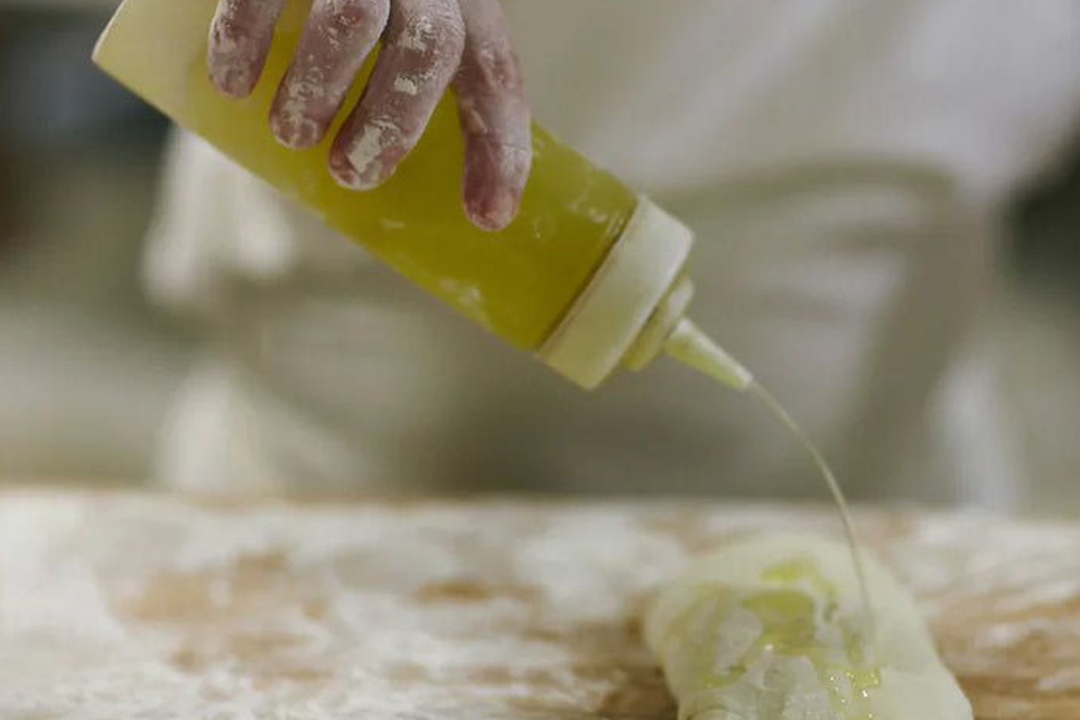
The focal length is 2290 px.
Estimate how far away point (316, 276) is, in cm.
100.9
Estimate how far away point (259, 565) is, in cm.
90.9
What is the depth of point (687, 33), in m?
0.964
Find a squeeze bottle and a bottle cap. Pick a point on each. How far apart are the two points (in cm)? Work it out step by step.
Squeeze bottle: pixel (419, 223), depth ≈ 75.0 cm
Bottle cap: pixel (618, 296), depth ≈ 74.5 cm
Gap across the image ≈ 7.0 cm
Depth gap = 75.0 - 74.5 = 0.5 cm
Straight-line distance = √(gap across the image² + depth gap²) = √(7.0² + 0.5²) = 7.0 cm
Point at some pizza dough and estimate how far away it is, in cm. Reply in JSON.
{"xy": [805, 677], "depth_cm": 77.9}
